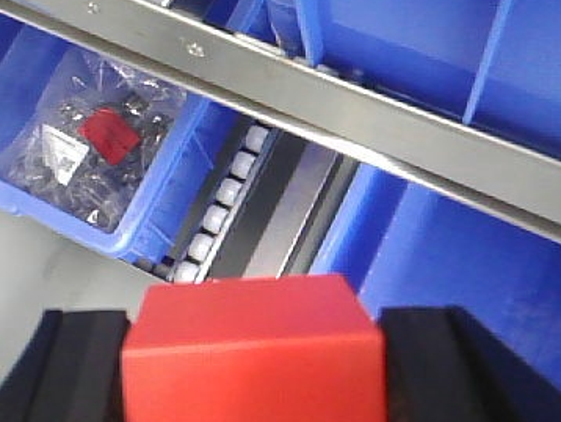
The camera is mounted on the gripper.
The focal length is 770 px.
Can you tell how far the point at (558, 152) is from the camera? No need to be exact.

31 cm

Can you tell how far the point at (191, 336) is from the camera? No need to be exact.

10 cm

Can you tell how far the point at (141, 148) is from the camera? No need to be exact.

87 cm

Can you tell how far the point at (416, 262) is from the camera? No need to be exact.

78 cm

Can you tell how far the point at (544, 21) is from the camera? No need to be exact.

21 cm

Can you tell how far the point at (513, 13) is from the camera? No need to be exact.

22 cm

